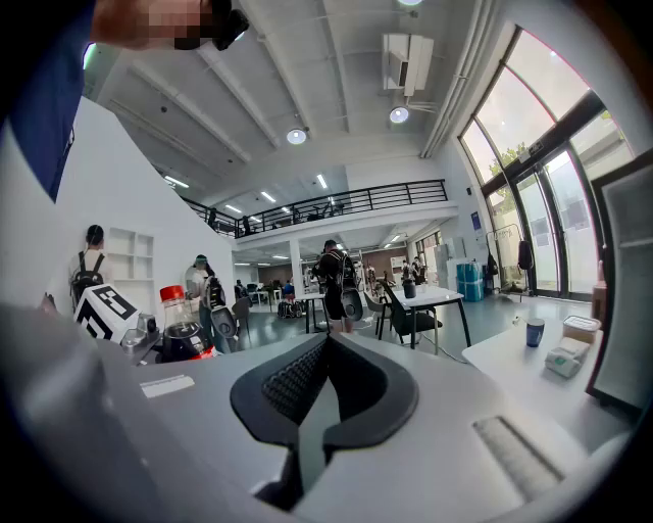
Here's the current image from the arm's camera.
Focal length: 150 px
<question>Report the depth value at the point at 259,217. Measure in cm. Roughly is fine. Say it as you would aloud.</question>
<answer>five hundred eighty-one centimetres</answer>
<question>does the point at 348,244 sit further than 260 centimetres away from the lens
Yes or no?</question>
<answer>yes</answer>
<question>distance from camera to the point at 320,341? Measure in cm. Roughly is fine. Say it as you would aloud.</question>
<answer>nine centimetres</answer>
<question>How far are the point at 213,142 and the point at 259,217 from each other? Measure in cm. Roughly is fine. Say it as you would aloud.</question>
<answer>three hundred fourteen centimetres</answer>
<question>I need to know which is nearer the camera, the point at 222,133 or the point at 430,305.</question>
<answer>the point at 430,305</answer>
<question>the point at 356,243 or the point at 213,142 nearer to camera</question>
<answer>the point at 213,142</answer>
<question>Can you measure the point at 320,341 to the point at 222,133? Measure in cm. Roughly is fine. Say it as you would aloud.</question>
<answer>five hundred sixty-three centimetres</answer>
<question>How far is it from the point at 348,244 over to the point at 430,305? Measure in cm. Roughly is fine. Say it as you would aloud.</question>
<answer>four hundred seventy-eight centimetres</answer>
